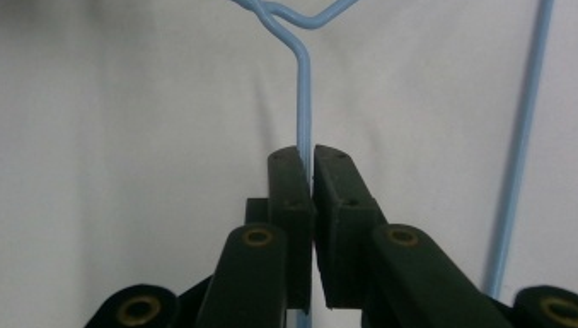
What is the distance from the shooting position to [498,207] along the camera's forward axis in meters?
0.15

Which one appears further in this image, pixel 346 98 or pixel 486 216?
pixel 346 98

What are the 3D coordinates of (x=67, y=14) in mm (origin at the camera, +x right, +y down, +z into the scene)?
(-119, -80, 192)

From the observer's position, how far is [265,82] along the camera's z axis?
0.568ft

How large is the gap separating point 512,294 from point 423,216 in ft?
0.13

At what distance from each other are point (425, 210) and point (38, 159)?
0.557ft

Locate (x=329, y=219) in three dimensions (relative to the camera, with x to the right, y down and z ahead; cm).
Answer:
(0.8, 1.1, 7.8)

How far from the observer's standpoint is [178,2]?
192mm

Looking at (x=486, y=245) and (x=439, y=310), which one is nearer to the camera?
(x=439, y=310)

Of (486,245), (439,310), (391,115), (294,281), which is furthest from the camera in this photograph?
(391,115)

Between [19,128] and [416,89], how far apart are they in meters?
0.19

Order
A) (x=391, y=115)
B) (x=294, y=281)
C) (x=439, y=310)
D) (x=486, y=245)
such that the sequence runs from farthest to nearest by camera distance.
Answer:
1. (x=391, y=115)
2. (x=486, y=245)
3. (x=294, y=281)
4. (x=439, y=310)

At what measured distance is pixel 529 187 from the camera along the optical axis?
15.2cm

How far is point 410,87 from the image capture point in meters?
0.17

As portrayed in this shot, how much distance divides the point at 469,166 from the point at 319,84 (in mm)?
73

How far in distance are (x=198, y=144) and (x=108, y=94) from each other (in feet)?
0.18

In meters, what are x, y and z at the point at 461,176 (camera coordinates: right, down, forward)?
(0.070, 0.005, 0.154)

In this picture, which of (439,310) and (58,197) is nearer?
(439,310)

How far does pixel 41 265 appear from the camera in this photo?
0.15 meters

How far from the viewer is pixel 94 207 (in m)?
0.15

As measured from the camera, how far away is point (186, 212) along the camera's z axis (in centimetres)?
15.2

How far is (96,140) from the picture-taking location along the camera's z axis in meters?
0.17

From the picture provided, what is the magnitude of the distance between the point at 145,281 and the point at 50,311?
0.04 metres
